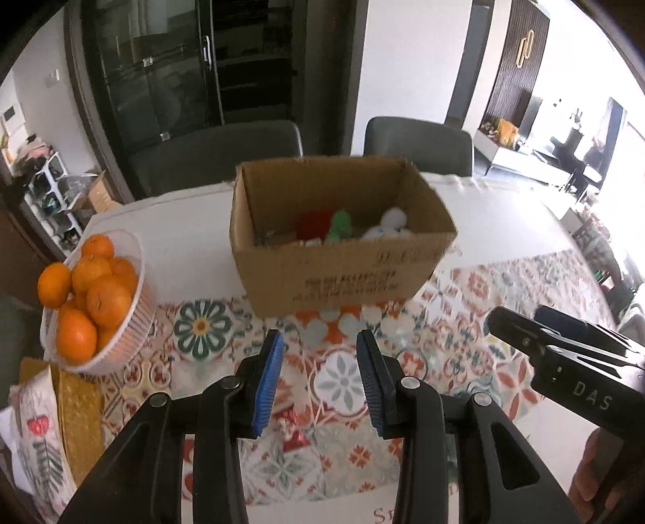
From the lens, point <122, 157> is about 1.070 m away.
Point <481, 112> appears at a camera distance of 1.807 m.
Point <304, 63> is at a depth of 1.029 m.
